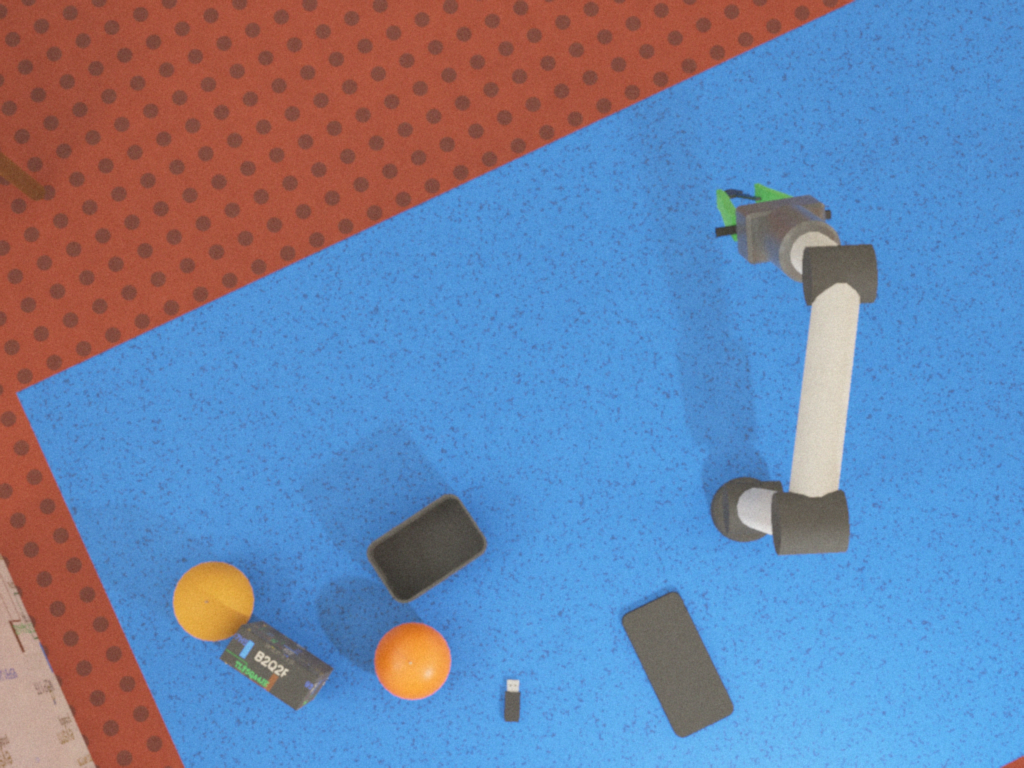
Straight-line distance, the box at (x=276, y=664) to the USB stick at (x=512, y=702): 0.9 ft.
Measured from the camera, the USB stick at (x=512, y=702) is 6.2 ft away.
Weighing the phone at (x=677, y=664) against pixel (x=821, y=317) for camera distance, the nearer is pixel (x=821, y=317).
